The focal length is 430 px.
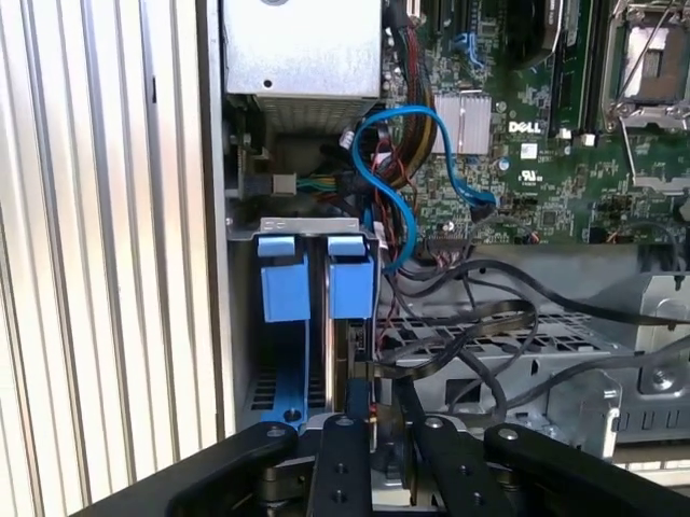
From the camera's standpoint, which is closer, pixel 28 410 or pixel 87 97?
pixel 87 97

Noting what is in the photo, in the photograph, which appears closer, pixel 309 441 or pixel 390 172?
pixel 309 441

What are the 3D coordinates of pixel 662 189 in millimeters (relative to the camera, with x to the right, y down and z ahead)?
(239, -57, 317)

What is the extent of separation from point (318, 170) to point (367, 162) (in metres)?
0.047

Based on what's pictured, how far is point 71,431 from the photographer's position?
0.345 meters

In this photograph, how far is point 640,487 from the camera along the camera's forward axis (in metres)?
0.080

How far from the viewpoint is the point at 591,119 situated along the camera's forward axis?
326 mm

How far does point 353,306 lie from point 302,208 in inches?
4.68

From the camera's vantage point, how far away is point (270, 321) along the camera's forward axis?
0.195m

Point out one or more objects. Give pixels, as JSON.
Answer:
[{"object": "black disk wire connector", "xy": [390, 371]}]

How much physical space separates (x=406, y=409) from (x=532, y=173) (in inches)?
10.88

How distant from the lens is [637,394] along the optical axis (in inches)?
11.57

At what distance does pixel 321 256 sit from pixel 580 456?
138 mm

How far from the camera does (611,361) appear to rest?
0.817 feet

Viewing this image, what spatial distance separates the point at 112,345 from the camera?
1.112 ft

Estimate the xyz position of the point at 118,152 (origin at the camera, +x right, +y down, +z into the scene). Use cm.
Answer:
(-16.9, -8.4, 31.6)

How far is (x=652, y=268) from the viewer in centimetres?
38.1

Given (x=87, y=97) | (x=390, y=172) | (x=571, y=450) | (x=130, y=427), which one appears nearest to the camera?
(x=571, y=450)
